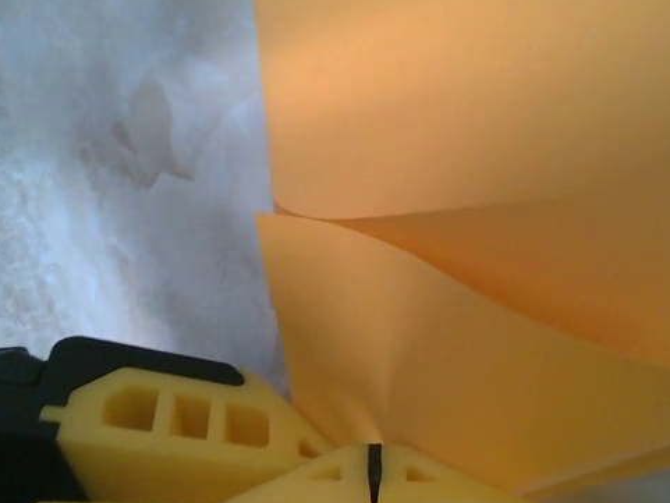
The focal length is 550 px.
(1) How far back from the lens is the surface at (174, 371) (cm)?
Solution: 11.9cm
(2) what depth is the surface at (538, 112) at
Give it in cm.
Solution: 6.7cm
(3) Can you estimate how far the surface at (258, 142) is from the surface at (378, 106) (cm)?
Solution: 3.5cm
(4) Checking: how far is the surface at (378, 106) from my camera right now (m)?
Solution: 0.087m
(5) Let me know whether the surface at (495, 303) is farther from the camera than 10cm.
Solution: no
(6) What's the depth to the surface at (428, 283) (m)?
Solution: 0.081m
